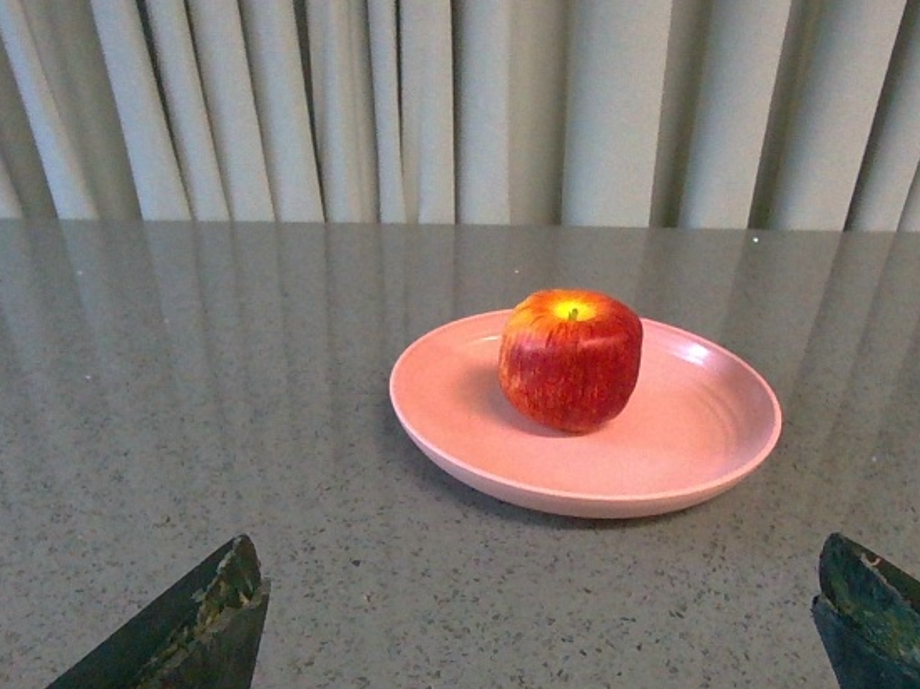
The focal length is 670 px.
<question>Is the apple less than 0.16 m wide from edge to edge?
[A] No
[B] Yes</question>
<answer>B</answer>
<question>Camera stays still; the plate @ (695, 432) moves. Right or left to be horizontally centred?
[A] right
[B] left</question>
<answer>B</answer>
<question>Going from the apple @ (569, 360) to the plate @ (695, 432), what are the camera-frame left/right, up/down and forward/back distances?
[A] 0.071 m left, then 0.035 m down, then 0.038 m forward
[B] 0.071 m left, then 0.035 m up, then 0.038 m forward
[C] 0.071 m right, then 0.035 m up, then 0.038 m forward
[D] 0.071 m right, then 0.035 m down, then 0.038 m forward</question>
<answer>D</answer>
